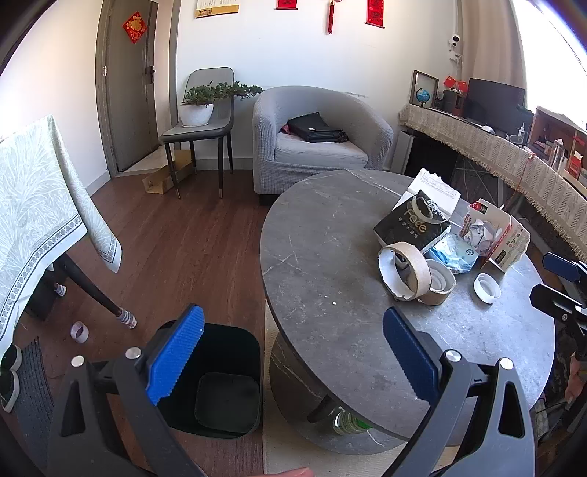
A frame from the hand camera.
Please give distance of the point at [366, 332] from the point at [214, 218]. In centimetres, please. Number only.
113.7
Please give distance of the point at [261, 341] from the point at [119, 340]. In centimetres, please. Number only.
53.3
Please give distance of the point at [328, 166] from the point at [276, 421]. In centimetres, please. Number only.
107.3
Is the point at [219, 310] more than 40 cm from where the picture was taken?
Yes
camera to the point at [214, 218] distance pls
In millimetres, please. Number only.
1172
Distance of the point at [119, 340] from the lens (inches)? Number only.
22.6
